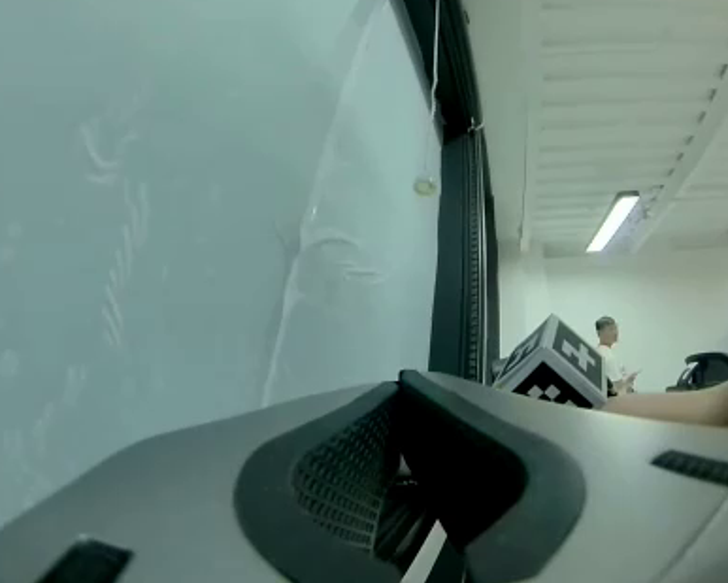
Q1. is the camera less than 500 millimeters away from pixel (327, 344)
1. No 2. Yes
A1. 2.

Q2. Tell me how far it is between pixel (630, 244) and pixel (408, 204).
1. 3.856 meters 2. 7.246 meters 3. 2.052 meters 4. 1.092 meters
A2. 1.

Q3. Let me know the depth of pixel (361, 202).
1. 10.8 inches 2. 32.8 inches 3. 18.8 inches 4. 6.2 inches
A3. 1.

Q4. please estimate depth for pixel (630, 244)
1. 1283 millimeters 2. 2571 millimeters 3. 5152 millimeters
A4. 2.

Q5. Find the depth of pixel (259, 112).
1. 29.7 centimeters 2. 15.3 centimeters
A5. 2.

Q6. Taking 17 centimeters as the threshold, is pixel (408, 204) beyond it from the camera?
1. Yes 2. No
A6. 1.

